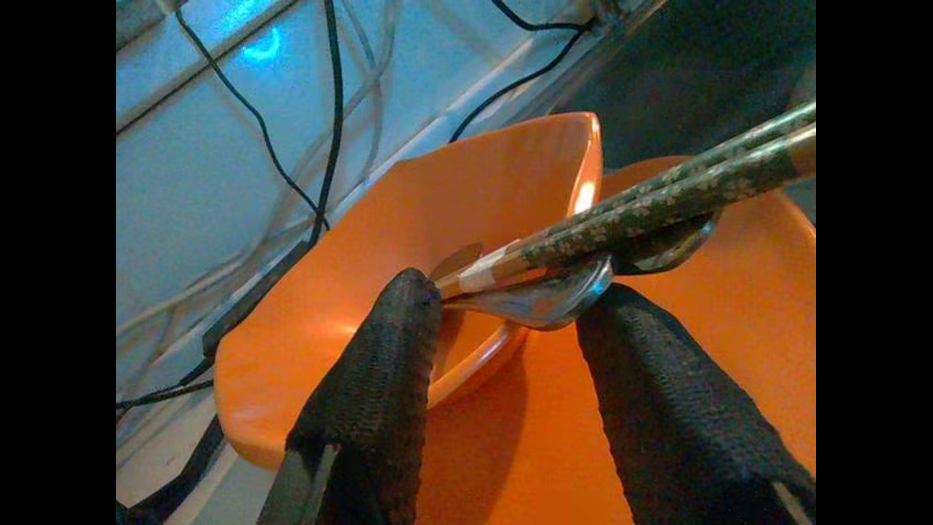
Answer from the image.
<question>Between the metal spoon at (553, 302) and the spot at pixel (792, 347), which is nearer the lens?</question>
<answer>The metal spoon at (553, 302).</answer>
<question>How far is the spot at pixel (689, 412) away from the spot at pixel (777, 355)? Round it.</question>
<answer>Approx. 9cm.</answer>
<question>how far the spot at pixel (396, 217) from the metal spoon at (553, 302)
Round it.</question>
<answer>Approx. 18cm.</answer>
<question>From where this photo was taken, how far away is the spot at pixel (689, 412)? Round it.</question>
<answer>Approx. 6cm.</answer>
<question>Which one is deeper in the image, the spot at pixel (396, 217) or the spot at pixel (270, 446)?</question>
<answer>The spot at pixel (396, 217).</answer>
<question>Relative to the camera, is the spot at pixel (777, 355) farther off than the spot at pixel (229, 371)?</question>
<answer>No.</answer>
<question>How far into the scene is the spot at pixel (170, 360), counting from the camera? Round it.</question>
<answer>Approx. 40cm.</answer>
